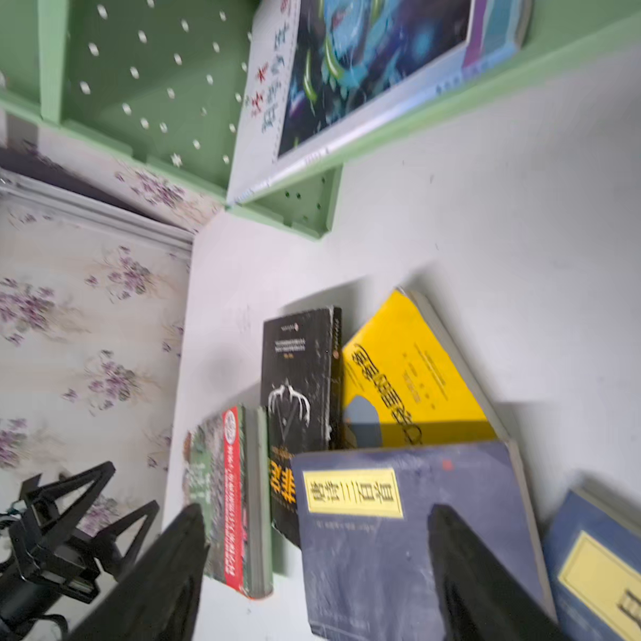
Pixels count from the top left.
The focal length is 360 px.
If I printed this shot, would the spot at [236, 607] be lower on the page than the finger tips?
yes
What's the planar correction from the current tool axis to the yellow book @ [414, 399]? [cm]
7.9 to the right, 8.7 down
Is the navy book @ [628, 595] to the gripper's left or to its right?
right
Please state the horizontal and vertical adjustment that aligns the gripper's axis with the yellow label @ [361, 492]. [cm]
3.8 to the right, 14.5 down
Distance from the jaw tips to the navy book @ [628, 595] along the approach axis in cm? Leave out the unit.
3.6
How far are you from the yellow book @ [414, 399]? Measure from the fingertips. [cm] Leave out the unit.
19.9
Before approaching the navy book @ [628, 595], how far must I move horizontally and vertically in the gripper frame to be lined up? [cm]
15.0 to the right, 9.7 down
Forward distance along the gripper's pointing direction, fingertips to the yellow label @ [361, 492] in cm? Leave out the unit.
12.8
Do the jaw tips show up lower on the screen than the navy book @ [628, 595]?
no
